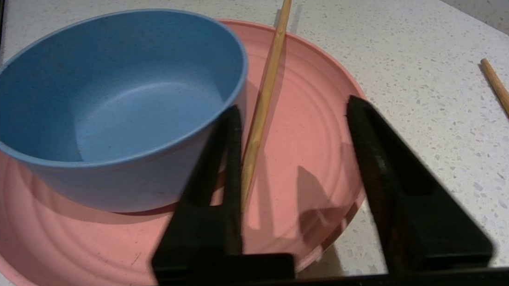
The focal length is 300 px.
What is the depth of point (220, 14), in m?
0.298
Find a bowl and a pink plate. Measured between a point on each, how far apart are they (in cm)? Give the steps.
Bowl: pixel (102, 104), depth ≈ 18.4 cm
Pink plate: pixel (58, 243), depth ≈ 13.0 cm
Difference across the image ≈ 6.6 cm
Depth difference = 18.4 − 13.0 = 5.4 cm
Distance = √(difference across the image² + depth difference²) = √(6.6² + 5.4²) = 8.5 cm
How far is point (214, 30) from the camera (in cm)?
17.2
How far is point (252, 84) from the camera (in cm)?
21.4
